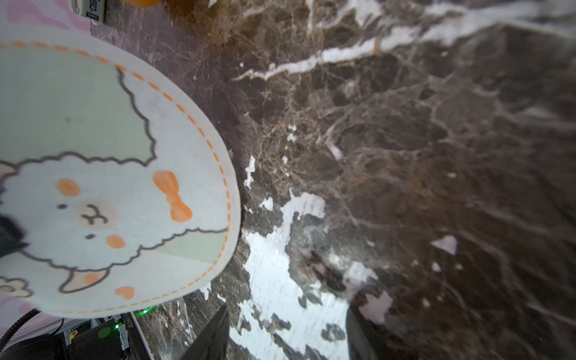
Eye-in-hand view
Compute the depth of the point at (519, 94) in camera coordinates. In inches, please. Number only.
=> 2.3
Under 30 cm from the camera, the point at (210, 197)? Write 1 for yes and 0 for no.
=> 1
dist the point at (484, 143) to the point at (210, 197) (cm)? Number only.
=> 13.5
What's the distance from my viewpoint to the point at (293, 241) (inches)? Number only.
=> 4.6
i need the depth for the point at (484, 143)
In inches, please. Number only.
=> 2.5
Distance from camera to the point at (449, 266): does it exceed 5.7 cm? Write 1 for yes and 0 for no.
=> 1
